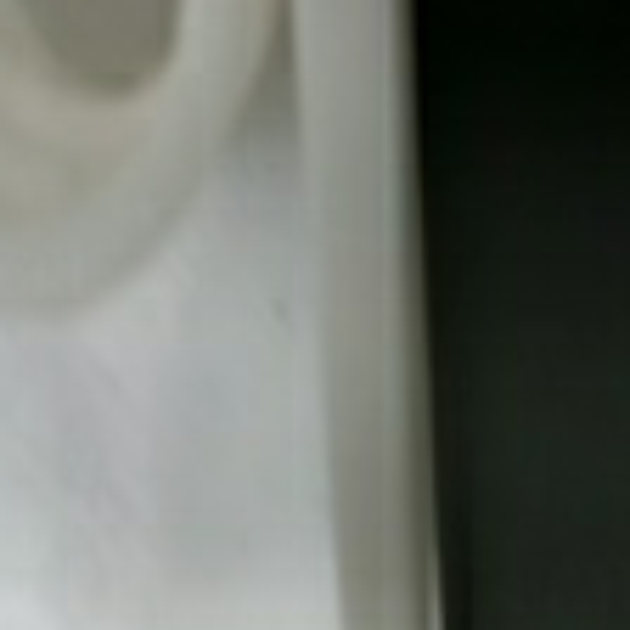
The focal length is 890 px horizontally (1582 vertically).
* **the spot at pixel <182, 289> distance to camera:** 10.8 cm
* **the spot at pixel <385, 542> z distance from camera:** 10.8 cm
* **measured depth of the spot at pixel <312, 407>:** 10.9 cm
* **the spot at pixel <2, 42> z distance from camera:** 10.2 cm
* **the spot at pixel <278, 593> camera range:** 11.5 cm
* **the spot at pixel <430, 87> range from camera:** 8.6 cm
